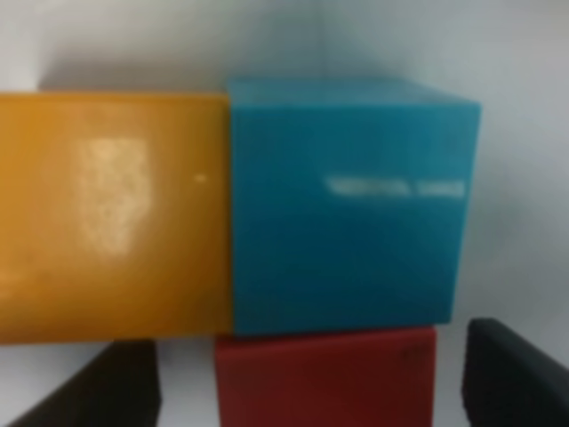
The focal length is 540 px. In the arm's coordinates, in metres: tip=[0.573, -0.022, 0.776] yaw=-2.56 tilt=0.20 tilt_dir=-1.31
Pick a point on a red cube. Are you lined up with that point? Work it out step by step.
Red cube: at (324, 378)
Spot straight below the gripper: (297, 349)
Offset right in the image ~ 0.002 m
Offset up in the image ~ 0.003 m
Image right, in the arm's axes = (cos(yaw), sin(yaw)) = (cos(-2.56), sin(-2.56)) = (-0.836, -0.549)
Image up, in the arm's axes = (-sin(yaw), cos(yaw)) = (0.549, -0.836)
Move = offset right * image right + offset up * image up = 0.002 * (-0.836, -0.549) + 0.003 * (0.549, -0.836) = (0.000, -0.004) m
New position = tip + move = (0.573, -0.022) + (0.000, -0.004) = (0.573, -0.026) m
Length of the move = sqrt(0.000**2 + (-0.004)**2) = 0.004 m
Lined up (within 0.02 m)? 0.004 < 0.02, so yes
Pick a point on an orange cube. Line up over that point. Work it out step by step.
Orange cube: at (106, 213)
Spot straight below the gripper: (297, 349)
Offset right in the image ~ -0.035 m
Offset up in the image ~ 0.035 m
Image right, in the arm's axes = (cos(yaw), sin(yaw)) = (cos(-2.56), sin(-2.56)) = (-0.836, -0.549)
Image up, in the arm's axes = (-sin(yaw), cos(yaw)) = (0.549, -0.836)
Move = offset right * image right + offset up * image up = -0.035 * (-0.836, -0.549) + 0.035 * (0.549, -0.836) = (0.048, -0.010) m
New position = tip + move = (0.573, -0.022) + (0.048, -0.010) = (0.621, -0.032) m
Length of the move = sqrt(0.048**2 + (-0.010)**2) = 0.049 m
Lined up to begin with (within 0.02 m)? 0.049 >= 0.02, so no
